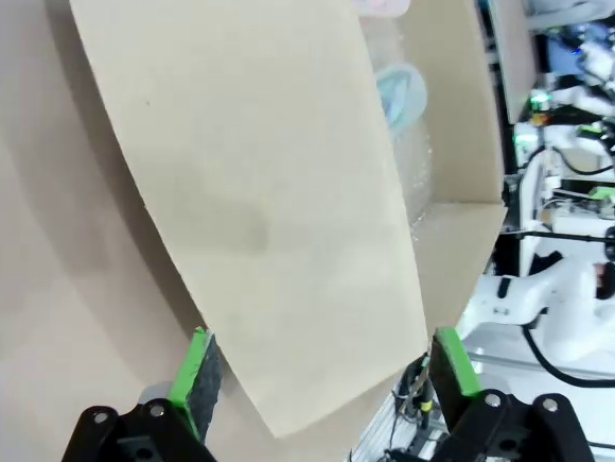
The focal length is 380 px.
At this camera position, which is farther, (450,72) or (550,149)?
(550,149)

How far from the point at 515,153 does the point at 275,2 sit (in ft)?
6.79

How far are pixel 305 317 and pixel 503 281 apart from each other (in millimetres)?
777

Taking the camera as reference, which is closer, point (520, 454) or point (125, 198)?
point (520, 454)

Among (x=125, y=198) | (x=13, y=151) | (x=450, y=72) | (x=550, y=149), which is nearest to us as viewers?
(x=13, y=151)

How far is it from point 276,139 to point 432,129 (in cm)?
32.3

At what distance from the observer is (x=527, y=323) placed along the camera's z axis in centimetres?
79.8

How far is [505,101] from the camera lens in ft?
5.39

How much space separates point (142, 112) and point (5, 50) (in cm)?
9.0

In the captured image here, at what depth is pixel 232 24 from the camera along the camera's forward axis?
0.497 ft

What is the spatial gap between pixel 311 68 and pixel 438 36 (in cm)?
28.5

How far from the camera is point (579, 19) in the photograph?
1.80 meters

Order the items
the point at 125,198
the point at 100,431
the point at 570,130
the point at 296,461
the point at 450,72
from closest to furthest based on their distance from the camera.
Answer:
the point at 100,431 < the point at 125,198 < the point at 296,461 < the point at 450,72 < the point at 570,130

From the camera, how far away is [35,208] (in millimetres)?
155

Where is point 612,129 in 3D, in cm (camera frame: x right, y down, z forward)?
(46.0, -15.5, 43.5)

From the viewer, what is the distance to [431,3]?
0.36 meters

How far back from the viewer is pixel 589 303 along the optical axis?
69.9 centimetres

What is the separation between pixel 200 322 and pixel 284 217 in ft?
0.33

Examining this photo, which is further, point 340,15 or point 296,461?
point 296,461

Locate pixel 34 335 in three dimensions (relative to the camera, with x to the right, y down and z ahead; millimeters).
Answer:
(-138, 52, 154)

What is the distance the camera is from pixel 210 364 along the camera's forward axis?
124mm

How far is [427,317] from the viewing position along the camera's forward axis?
307 millimetres

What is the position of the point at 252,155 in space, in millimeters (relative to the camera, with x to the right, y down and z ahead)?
(-25, -34, 172)
